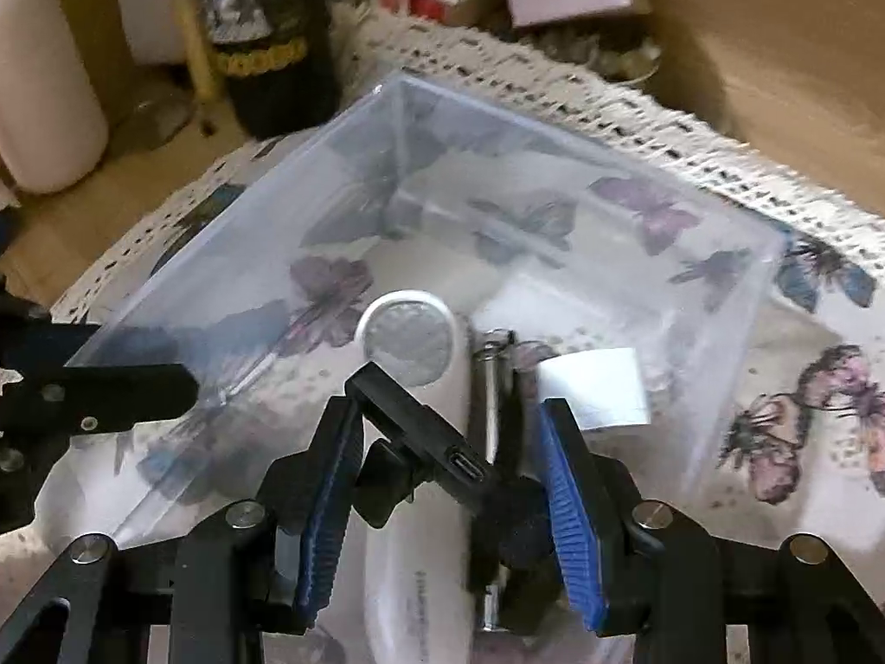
> How far should the jaws open to grab the card @ [597, 387] (cm)? Return JSON.
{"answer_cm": 3.5}
> Which is nearer in depth, the white cylinder @ [26, 84] or the metal rod @ [489, 404]? Return JSON.
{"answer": "metal rod"}
> What's the distance between the black gadget @ [432, 439] and the white cylinder @ [26, 84] (cm)? Return JSON.
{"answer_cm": 32.5}
> How do the card @ [597, 387] and the shaver @ [415, 577] compare, which is closer to the camera? Return JSON.
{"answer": "shaver"}
> Estimate the distance between the camera and the black gadget @ [432, 439]. Use cm. Return JSON.
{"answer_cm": 11.8}
